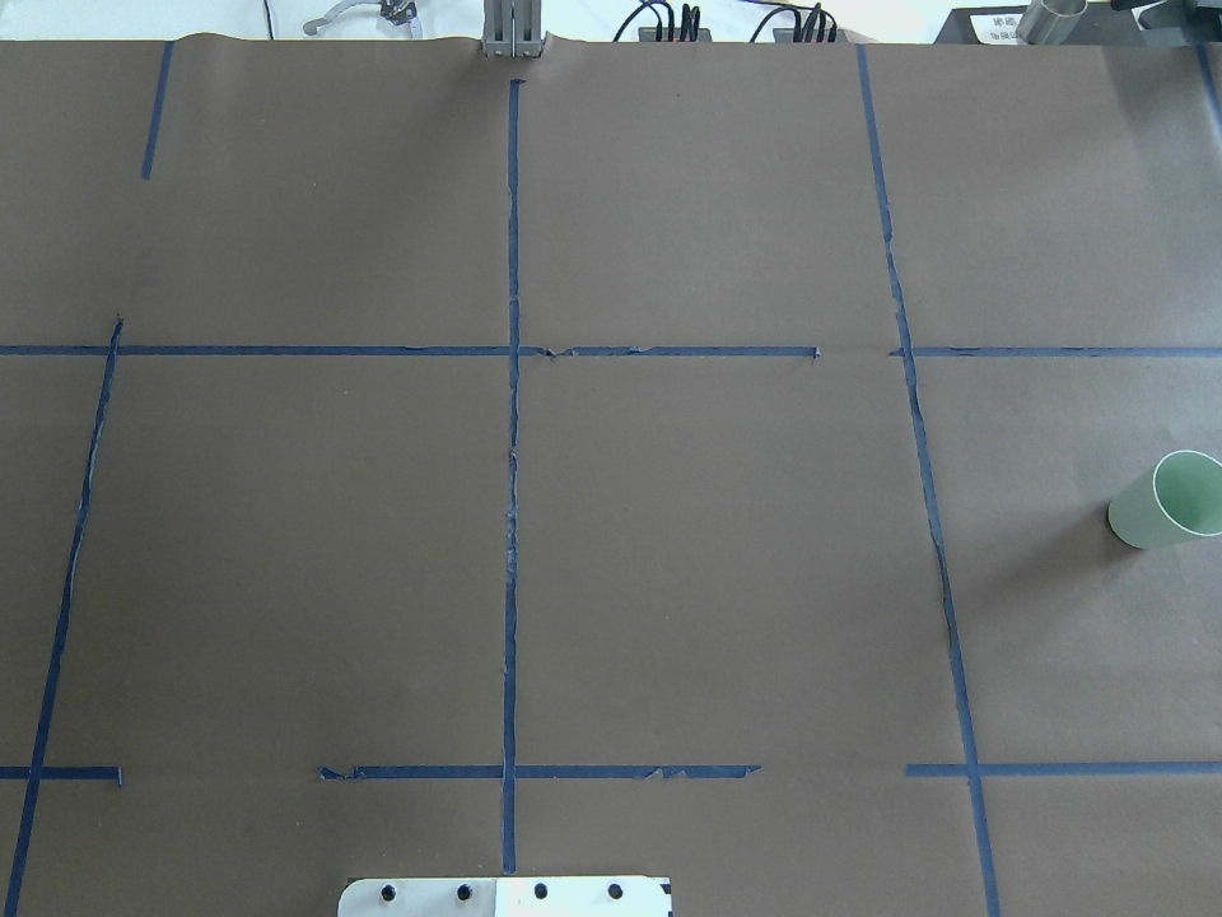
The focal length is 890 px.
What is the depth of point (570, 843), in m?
0.738
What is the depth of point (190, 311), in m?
0.908
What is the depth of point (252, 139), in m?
0.987
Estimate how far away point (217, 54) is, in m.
1.022
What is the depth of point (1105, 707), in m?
0.786
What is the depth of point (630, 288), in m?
0.928
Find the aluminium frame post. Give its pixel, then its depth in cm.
(512, 27), 99.1 cm
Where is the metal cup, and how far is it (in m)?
(1039, 23), 1.079 m
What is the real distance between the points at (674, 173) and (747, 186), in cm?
8.2
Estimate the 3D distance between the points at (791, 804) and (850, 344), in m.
0.446
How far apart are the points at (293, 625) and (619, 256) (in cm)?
49.4
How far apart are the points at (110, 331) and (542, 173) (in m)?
0.481
